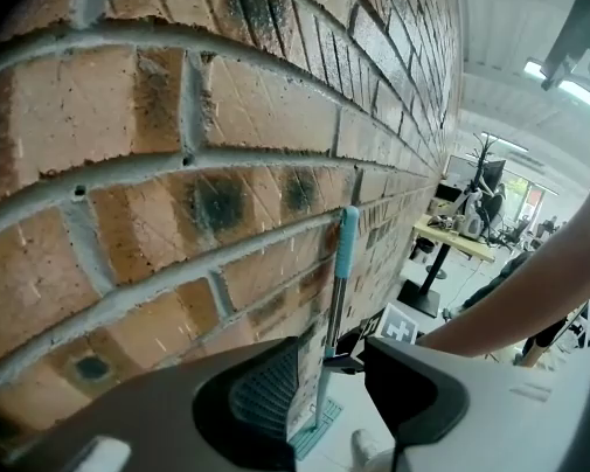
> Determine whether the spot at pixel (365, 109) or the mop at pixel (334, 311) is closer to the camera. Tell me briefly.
Closer: the spot at pixel (365, 109)
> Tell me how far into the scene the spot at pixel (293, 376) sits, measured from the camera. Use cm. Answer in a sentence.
Its depth is about 8.3 cm.
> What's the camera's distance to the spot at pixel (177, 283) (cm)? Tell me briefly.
Maybe 9.9 cm.
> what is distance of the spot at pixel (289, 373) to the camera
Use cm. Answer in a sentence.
That's 7.9 cm.
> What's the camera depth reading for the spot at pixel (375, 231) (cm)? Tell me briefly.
Maybe 37.0 cm.
